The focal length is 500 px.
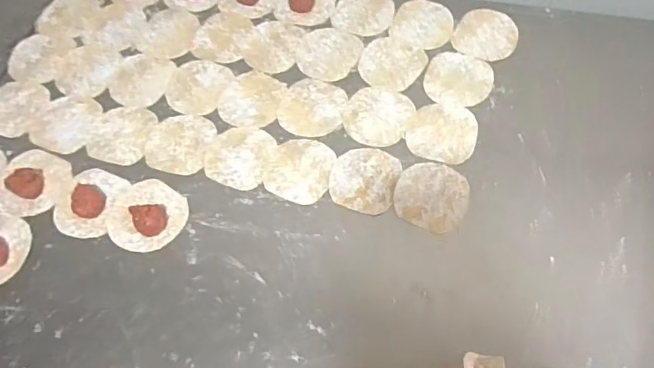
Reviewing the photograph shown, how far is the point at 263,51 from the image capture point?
665 mm

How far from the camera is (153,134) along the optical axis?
0.628m

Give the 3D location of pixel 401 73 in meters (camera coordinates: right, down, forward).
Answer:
(0.094, -0.138, 0.621)

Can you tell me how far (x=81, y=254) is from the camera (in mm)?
563

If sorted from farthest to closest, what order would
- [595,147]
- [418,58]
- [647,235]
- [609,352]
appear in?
[418,58] → [595,147] → [647,235] → [609,352]

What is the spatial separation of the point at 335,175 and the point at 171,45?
11.62 inches

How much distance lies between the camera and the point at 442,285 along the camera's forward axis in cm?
49.7

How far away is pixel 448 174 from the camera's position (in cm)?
54.6

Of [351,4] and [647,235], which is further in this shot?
[351,4]

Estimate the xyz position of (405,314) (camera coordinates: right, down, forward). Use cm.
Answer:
(7.8, 13.0, 48.9)

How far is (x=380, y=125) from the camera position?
59.1 cm

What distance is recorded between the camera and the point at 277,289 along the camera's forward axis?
525 millimetres

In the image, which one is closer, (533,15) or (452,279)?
(452,279)

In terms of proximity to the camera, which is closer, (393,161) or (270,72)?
(393,161)

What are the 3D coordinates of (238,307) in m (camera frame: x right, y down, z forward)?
(-0.089, 0.127, 0.526)

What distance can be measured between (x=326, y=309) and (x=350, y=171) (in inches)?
6.17

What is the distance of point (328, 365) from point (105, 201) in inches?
12.18

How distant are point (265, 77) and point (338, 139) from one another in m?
0.135

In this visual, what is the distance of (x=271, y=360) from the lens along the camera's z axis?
1.612ft

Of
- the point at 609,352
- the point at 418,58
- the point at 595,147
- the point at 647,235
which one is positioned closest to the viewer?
the point at 609,352

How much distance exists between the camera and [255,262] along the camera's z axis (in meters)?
0.544

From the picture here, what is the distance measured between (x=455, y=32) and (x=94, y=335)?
0.541 meters

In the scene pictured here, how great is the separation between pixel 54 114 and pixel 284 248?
0.339 m
